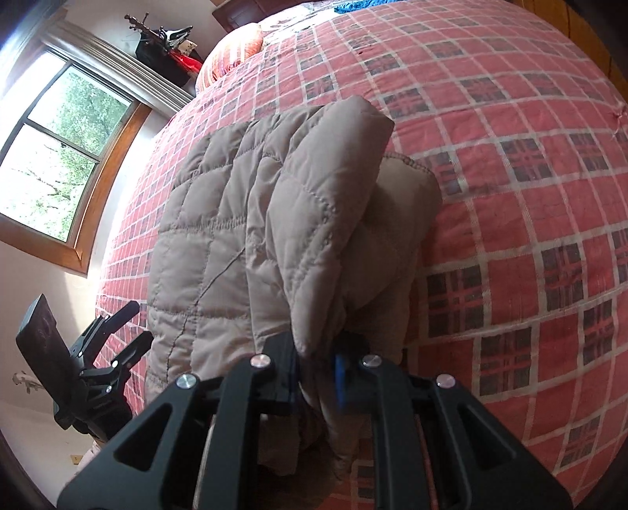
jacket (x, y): (243, 220)
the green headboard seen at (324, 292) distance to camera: Green headboard not visible
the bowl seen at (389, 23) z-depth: Bowl not visible
